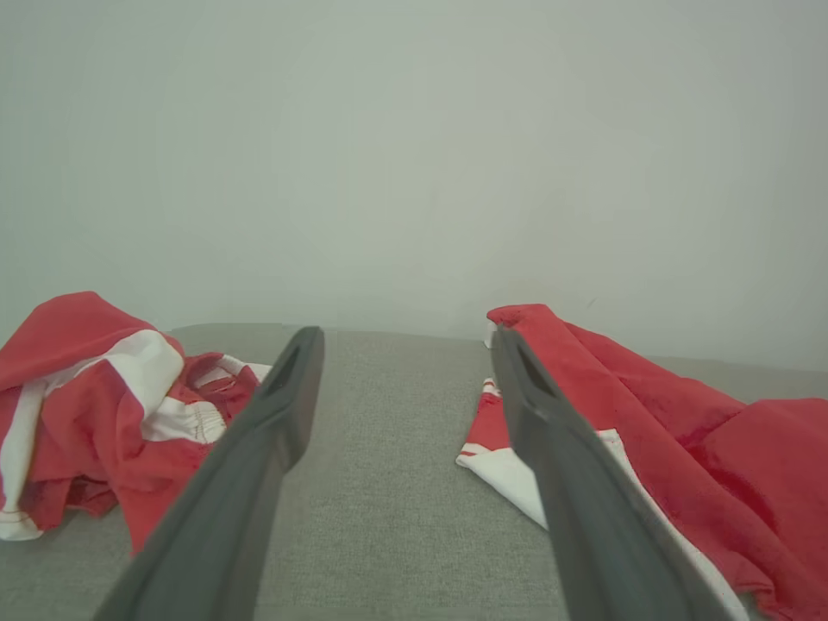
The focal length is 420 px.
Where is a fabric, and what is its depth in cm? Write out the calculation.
Pixel: (91, 415)
Edges: (1, 538), (154, 329)
Size in the image = sqrt((154 - 1)^2 + (538 - 329)^2) = 259 px
Physical size ≈ 13.6 cm
Distance = focal length * physical size / size in the image = 420 * 13.6 / 259 = 22.1 cm
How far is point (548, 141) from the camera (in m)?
0.56
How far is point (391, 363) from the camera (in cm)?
42.2
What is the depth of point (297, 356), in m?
0.10
